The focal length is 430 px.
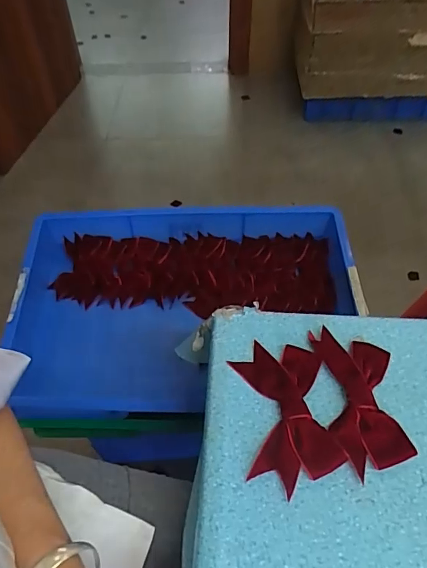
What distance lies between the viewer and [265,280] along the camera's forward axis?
30.69 inches

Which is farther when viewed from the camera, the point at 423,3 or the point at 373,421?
the point at 423,3

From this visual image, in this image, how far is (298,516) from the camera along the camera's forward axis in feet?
1.175

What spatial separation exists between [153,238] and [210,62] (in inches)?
72.37

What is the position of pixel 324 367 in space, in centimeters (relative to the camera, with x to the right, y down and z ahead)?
(11.1, 8.4, 43.8)

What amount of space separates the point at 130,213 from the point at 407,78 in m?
1.436

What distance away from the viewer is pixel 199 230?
80.7 centimetres

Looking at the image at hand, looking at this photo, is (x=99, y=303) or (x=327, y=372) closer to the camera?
(x=327, y=372)

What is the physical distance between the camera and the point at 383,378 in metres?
0.430

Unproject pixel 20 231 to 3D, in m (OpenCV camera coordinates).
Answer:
(-0.728, -0.196, 1.599)

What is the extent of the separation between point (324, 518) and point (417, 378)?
166mm

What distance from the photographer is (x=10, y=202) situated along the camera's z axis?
1.612 m

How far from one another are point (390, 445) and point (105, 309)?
51.5 cm

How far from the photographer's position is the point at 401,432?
388 millimetres

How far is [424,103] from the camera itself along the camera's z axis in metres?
1.804

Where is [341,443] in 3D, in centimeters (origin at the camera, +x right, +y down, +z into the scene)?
(11.3, 14.3, 38.7)

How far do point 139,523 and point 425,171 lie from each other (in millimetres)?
1847

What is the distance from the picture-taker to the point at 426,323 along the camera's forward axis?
0.471m

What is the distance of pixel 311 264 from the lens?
0.796 metres

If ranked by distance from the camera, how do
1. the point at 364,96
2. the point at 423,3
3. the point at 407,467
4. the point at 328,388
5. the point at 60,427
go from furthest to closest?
the point at 364,96 → the point at 423,3 → the point at 60,427 → the point at 328,388 → the point at 407,467

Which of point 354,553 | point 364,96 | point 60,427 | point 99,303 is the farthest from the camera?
point 364,96

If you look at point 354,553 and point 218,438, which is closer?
point 354,553

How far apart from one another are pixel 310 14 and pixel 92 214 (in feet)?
4.075
